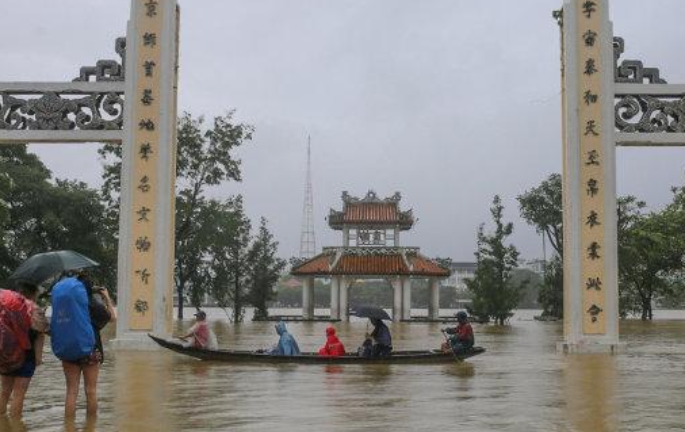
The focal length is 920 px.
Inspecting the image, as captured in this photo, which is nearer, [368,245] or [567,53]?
[567,53]

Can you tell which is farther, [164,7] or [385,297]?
[385,297]

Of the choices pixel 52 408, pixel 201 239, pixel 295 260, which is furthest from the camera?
pixel 295 260

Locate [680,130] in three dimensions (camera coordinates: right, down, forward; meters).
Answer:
(6.37, -1.61, 17.17)

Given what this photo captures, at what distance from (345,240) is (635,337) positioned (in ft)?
67.8

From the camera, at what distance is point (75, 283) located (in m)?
7.45

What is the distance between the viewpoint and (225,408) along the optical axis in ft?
27.6

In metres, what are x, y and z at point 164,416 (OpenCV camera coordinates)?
(-1.50, 1.69, 7.86)

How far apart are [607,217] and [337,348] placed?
20.8 ft

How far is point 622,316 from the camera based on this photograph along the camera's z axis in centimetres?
4750

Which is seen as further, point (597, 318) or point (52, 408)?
point (597, 318)

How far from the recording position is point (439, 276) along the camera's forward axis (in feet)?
135

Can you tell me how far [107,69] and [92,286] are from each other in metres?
10.9

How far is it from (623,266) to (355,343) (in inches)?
865

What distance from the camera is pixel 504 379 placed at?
11.4 meters

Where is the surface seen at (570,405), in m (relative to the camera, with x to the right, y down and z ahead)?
(2.15, 1.78, 8.65)

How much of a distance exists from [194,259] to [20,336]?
1310 inches

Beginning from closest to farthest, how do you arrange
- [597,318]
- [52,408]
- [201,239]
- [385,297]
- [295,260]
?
[52,408] < [597,318] < [201,239] < [295,260] < [385,297]

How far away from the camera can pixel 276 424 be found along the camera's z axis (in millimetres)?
7301

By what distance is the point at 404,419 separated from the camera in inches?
298

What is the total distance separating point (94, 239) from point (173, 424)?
29499 millimetres

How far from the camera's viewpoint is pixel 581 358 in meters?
15.7

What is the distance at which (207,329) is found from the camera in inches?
564
